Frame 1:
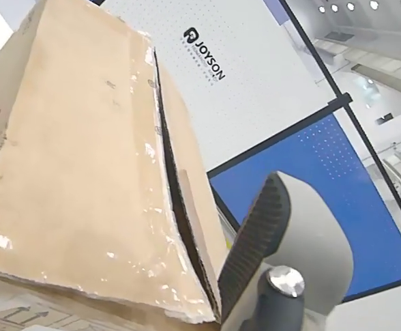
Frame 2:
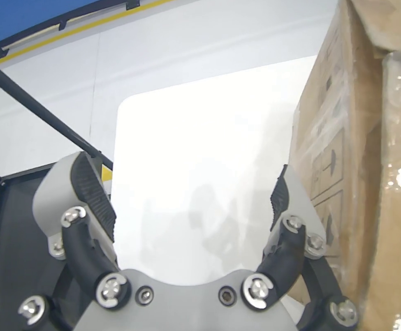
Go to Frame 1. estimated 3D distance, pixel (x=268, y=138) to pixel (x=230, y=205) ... 64 centimeters
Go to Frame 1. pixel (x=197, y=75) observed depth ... 242 centimeters
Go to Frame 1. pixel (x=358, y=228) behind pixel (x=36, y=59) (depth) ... 255 centimeters
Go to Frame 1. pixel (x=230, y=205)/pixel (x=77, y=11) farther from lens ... Pixel (x=230, y=205)
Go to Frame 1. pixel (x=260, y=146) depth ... 261 centimeters
